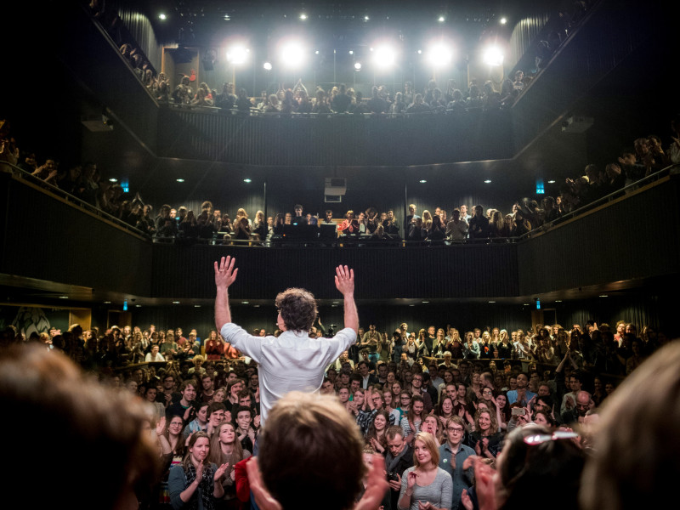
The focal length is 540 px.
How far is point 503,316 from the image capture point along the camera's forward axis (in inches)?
754

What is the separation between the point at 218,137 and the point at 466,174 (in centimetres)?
814

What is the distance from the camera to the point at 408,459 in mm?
6184

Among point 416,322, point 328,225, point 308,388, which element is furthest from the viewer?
point 416,322

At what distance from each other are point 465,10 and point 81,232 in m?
13.7

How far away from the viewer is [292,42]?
1889 centimetres

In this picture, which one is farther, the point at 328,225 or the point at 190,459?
the point at 328,225

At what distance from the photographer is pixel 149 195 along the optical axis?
19141mm

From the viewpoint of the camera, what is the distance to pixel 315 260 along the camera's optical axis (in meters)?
15.6

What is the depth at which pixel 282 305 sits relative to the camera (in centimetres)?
323

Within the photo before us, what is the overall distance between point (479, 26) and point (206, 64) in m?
9.52

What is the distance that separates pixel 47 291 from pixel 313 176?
8.63 m

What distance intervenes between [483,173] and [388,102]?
406cm

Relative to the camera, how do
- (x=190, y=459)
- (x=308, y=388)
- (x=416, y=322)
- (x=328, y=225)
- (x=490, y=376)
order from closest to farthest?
(x=308, y=388) < (x=190, y=459) < (x=490, y=376) < (x=328, y=225) < (x=416, y=322)

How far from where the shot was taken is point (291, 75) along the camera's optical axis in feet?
66.9

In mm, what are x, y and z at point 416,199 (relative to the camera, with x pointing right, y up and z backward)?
(2877, 2106, -20359)

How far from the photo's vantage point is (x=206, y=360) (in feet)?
43.3

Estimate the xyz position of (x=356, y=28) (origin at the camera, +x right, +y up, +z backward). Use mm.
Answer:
(556, 7601, -18062)

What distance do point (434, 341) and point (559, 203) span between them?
536 centimetres

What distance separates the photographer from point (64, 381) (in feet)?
2.73

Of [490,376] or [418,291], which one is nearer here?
[490,376]

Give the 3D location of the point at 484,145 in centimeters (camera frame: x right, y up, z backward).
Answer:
(438, 330, -1627)
